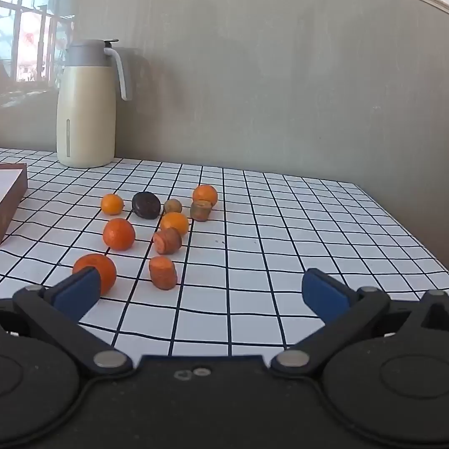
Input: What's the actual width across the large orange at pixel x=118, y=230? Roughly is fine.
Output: It's about 4 centimeters across.
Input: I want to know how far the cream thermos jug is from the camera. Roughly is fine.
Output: I'd say 58 centimeters.
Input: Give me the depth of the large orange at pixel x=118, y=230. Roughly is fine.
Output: 35 centimeters from the camera.
